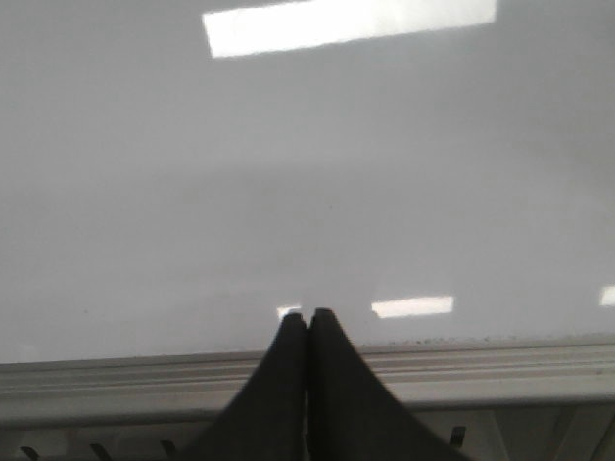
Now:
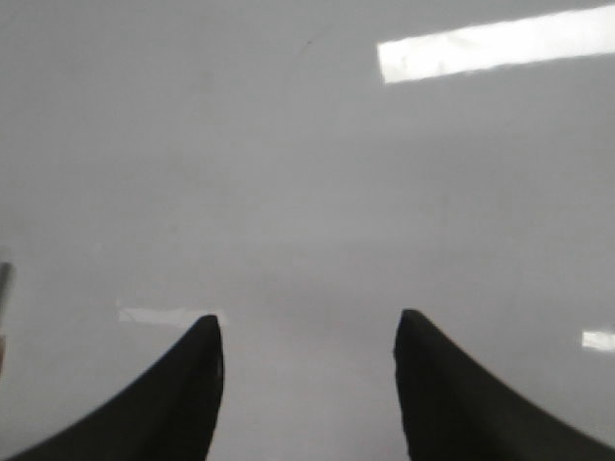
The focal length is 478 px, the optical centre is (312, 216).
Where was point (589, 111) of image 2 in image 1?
out of view
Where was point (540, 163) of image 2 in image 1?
out of view
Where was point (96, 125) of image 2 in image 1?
out of view
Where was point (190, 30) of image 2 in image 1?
out of view
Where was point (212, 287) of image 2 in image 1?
out of view
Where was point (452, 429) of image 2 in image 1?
on the gripper
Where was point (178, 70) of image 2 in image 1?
out of view
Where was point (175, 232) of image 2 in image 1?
out of view
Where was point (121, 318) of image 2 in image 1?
out of view
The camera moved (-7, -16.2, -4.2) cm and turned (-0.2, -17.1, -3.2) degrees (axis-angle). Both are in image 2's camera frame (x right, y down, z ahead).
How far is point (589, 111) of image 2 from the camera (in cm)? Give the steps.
Same point in image 1: out of view, so can't triangulate
Depth: about 20.8 cm
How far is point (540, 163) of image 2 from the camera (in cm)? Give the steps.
Same point in image 1: out of view, so can't triangulate
Depth: about 21.4 cm
